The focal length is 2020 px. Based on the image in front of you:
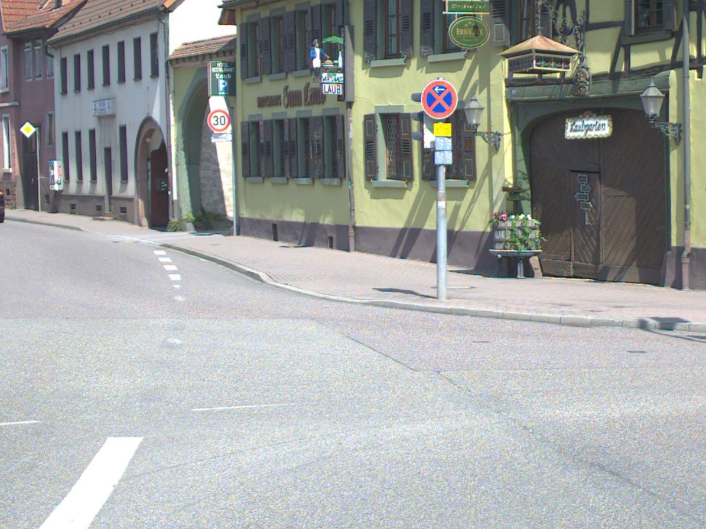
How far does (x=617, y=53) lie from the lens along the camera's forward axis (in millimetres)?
35534

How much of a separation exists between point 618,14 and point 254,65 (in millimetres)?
18696

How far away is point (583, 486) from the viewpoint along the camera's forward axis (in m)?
12.0

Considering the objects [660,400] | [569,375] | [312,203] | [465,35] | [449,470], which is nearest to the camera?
[449,470]

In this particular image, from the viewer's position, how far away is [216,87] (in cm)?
5536

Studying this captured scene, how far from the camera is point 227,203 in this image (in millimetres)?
57625

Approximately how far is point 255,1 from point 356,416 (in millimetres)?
36888

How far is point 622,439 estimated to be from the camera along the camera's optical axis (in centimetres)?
1442

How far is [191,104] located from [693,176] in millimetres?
26204

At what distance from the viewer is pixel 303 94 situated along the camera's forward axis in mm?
48172

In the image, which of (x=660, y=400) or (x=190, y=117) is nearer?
(x=660, y=400)

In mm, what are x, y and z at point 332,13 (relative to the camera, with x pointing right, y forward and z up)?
(-472, 46350, 5717)

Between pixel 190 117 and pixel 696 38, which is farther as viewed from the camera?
pixel 190 117

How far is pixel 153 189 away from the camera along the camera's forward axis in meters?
61.9

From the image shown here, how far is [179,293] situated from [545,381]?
1584cm

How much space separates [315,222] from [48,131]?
30150 mm

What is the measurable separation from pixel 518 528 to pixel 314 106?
3700 cm

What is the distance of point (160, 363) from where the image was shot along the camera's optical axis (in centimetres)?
2116

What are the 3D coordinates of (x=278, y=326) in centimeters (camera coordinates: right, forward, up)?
(-99, 2706, -82)

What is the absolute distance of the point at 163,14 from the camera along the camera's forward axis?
59180 millimetres

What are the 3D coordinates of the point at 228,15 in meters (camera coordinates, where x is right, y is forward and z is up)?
(-3.55, 57.82, 7.06)

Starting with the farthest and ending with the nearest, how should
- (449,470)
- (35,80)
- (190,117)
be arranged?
(35,80), (190,117), (449,470)

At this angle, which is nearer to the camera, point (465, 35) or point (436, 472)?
point (436, 472)
